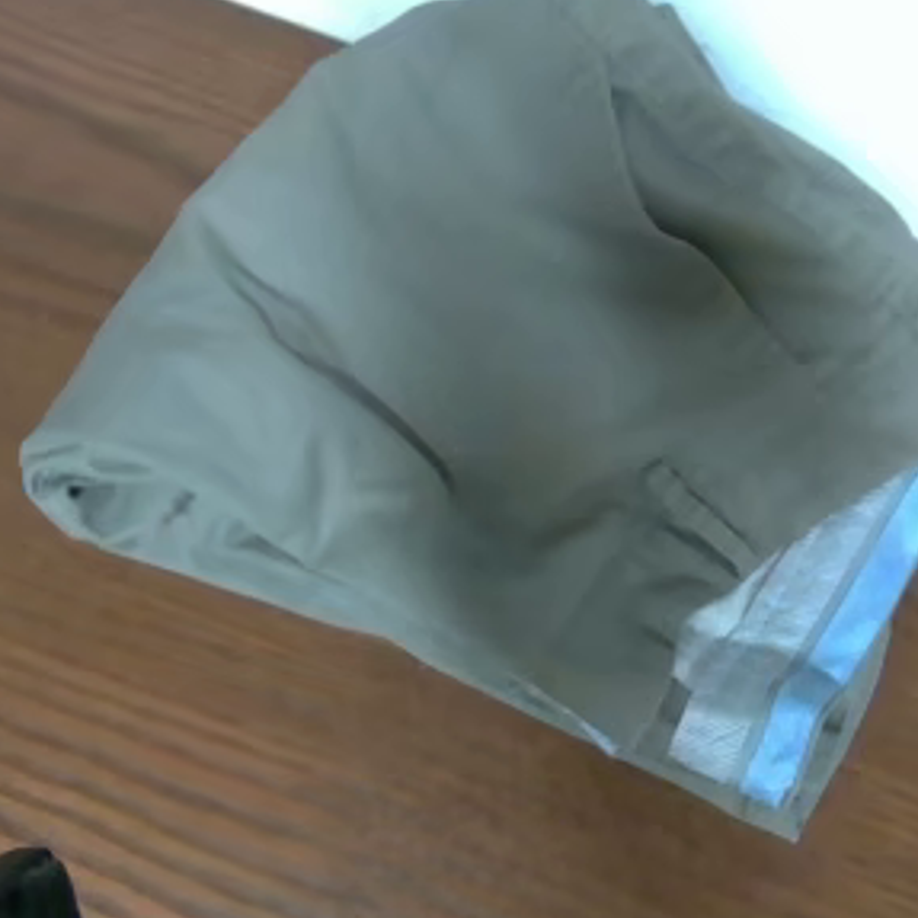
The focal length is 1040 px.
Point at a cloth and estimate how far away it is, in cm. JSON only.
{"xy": [542, 388], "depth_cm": 35.4}
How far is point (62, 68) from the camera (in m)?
0.417
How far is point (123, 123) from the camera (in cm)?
41.2
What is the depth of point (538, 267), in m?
0.359
